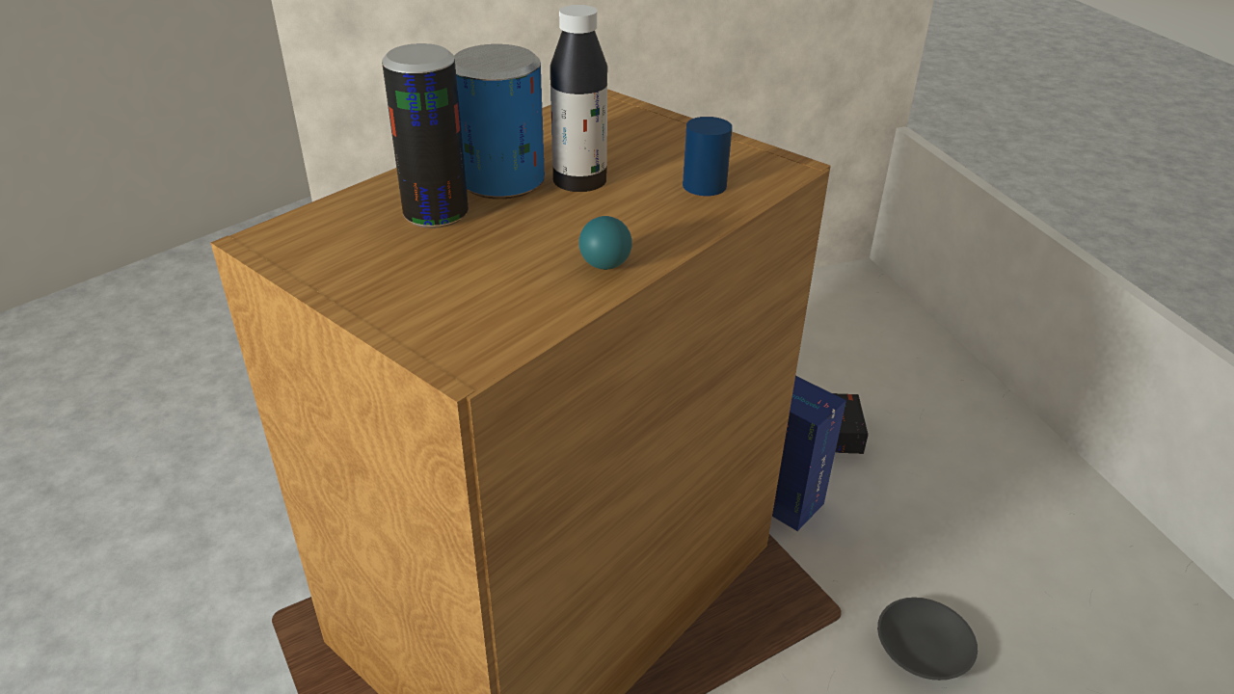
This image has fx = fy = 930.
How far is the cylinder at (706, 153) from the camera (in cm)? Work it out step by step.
Actual span ≈ 6.6 cm
Edge pixels: (702, 195), (710, 116)
Span in pixels = sqrt((710 - 702)^2 + (195 - 116)^2) = 79 px
Depth = focal length * actual span / span in pixels = 930 * 6.6 / 79 = 77.7 cm
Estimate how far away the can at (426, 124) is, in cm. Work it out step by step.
Actual span ≈ 13.9 cm
Edge pixels: (416, 43), (439, 227)
Span in pixels = sqrt((439 - 416)^2 + (227 - 43)^2) = 185 px
Depth = focal length * actual span / span in pixels = 930 * 13.9 / 185 = 69.9 cm
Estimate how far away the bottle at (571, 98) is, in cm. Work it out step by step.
Actual span ≈ 4.6 cm
Edge pixels: (550, 98), (606, 98)
Span in pixels = 606 - 550 = 56 px
Depth = focal length * actual span / span in pixels = 930 * 4.6 / 56 = 76.4 cm
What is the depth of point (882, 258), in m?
1.67
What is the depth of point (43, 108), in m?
2.76
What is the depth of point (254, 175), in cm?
335.5
